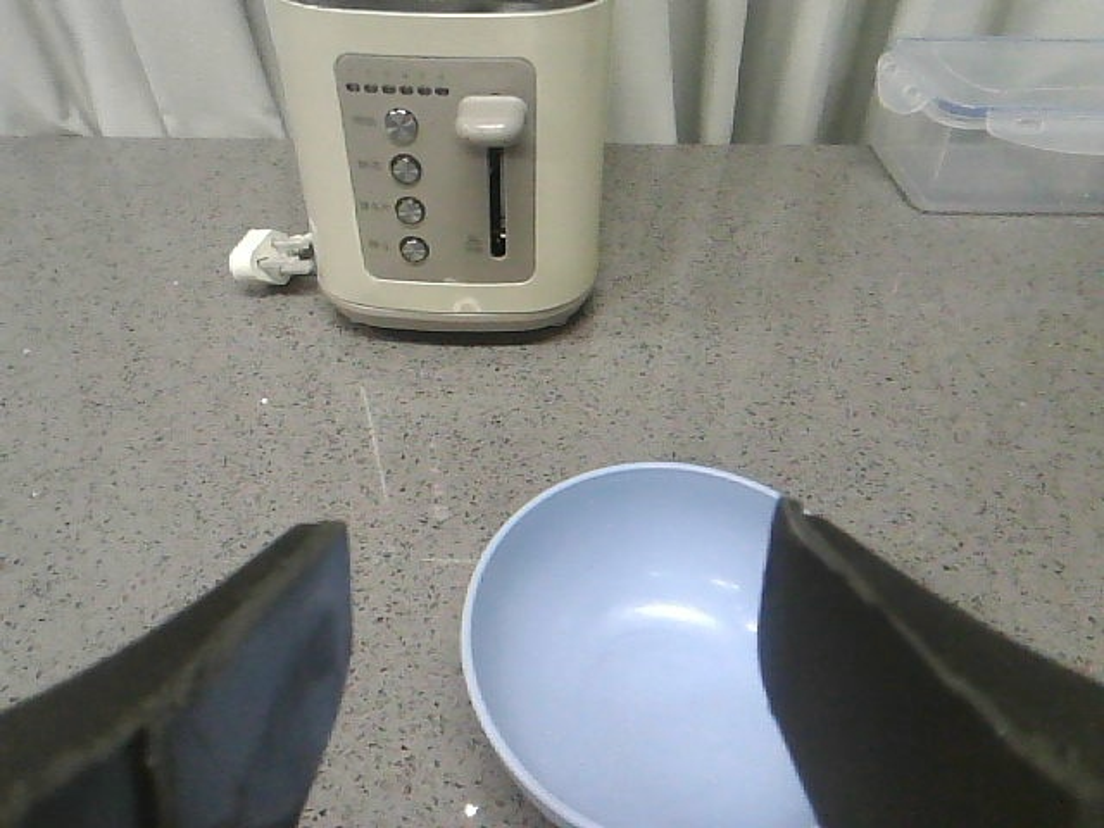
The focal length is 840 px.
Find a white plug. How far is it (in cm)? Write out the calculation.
Location: (268, 261)
Edge pixels: (271, 230), (271, 285)
Apparent size = 285 - 230 = 55 px
Actual size: about 3.1 cm
Distance = focal length * actual size / apparent size = 840 * 3.1 / 55 = 47.3 cm
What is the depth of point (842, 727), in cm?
9.1
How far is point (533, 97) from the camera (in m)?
0.356
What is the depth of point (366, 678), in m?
0.305
